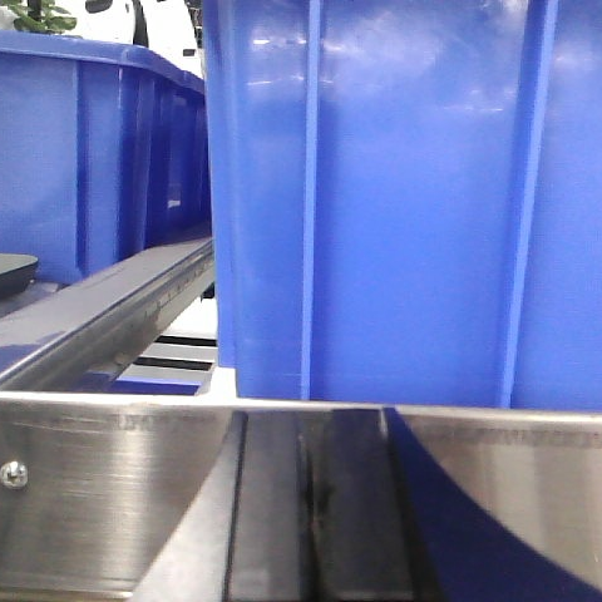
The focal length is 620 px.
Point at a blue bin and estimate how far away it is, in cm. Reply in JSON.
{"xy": [54, 149], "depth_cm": 44.0}
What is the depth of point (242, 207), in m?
0.22
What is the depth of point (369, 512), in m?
0.08
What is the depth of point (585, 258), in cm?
21.0
